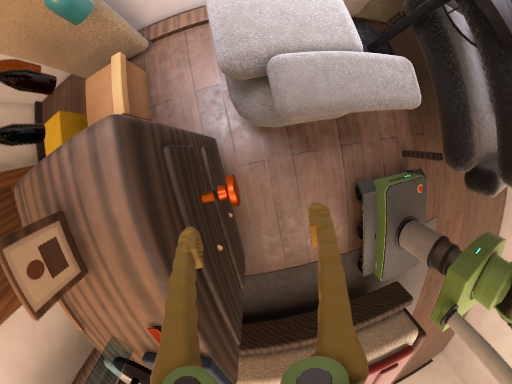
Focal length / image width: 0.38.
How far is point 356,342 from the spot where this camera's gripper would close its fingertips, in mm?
135

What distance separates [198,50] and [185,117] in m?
0.40

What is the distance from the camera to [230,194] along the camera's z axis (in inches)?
14.00

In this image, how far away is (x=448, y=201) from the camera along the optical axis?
105.2 centimetres

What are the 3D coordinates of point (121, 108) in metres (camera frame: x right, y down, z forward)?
(-0.566, -0.351, 0.631)

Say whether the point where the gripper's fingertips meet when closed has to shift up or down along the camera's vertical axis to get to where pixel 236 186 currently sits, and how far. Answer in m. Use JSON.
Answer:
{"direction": "up", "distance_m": 0.043}

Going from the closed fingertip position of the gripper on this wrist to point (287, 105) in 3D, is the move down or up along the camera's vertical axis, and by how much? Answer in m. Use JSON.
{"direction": "up", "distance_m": 0.253}

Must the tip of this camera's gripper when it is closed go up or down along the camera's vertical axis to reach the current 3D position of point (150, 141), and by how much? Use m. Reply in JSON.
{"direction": "up", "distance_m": 0.120}

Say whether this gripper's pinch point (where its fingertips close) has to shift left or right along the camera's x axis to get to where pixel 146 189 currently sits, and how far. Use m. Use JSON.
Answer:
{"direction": "left", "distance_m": 0.165}

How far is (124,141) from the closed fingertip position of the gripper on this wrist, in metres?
0.22

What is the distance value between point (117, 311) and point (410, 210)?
1.23 metres

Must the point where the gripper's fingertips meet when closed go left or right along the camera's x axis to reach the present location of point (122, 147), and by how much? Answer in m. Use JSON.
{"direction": "left", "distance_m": 0.183}

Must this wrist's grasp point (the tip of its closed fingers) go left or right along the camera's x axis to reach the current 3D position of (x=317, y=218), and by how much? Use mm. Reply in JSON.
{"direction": "right", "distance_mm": 47}

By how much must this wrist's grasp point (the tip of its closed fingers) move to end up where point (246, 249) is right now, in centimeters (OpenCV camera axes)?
(-5.3, 29.8, 91.4)

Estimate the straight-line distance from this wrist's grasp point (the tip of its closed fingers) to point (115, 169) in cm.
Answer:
20.5

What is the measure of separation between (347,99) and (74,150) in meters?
0.62

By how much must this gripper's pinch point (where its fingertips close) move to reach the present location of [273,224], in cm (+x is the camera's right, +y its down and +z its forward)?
(9.8, 14.6, 88.3)

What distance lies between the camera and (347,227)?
1067 millimetres

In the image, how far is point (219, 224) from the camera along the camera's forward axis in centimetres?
67.1

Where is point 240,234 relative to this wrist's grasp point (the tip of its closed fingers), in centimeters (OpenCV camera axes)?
(-8.4, 20.4, 89.3)
